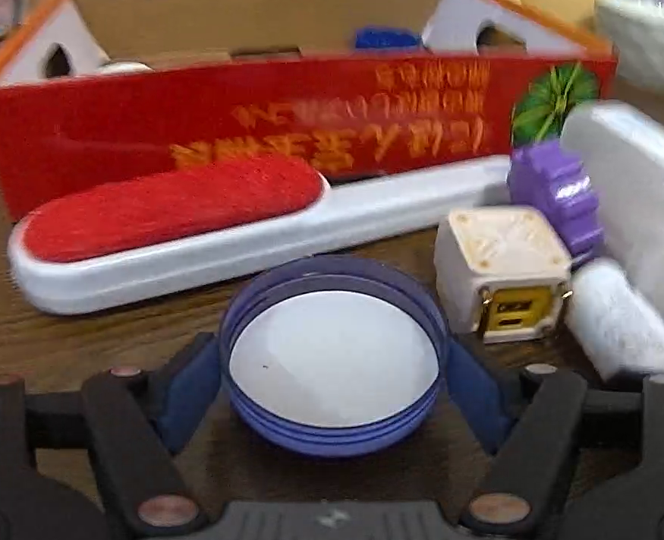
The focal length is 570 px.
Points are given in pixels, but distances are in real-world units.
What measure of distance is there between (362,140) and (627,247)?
128 mm

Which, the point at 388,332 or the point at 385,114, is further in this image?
the point at 385,114

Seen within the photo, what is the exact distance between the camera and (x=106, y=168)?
0.745 ft

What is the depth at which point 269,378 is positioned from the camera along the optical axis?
146 millimetres

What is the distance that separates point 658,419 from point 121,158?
0.217 metres

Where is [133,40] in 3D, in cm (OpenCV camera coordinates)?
(-15.8, -17.7, 40.2)

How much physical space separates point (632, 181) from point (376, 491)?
0.141m

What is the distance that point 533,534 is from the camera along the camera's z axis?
60mm

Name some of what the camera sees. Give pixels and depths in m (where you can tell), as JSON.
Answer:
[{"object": "red cardboard box", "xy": [264, 125], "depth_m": 0.237}, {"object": "blue-rimmed lid", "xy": [332, 368], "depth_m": 0.149}, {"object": "blue cap", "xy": [385, 38]}, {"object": "cream cube adapter", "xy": [499, 270], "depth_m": 0.181}, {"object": "red lint brush", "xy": [188, 209], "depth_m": 0.205}, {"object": "white cap", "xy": [124, 66]}]

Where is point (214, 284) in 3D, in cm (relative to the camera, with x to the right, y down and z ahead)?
(-4.5, 0.6, 21.7)

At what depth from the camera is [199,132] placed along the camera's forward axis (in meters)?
0.230

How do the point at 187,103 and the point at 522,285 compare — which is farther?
the point at 187,103

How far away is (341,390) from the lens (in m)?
0.144

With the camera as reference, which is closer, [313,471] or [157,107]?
[313,471]

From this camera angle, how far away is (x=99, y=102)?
0.207 metres

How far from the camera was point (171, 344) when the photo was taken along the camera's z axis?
7.59 inches

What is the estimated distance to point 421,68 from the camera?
0.789 feet

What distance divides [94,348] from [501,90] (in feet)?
0.708
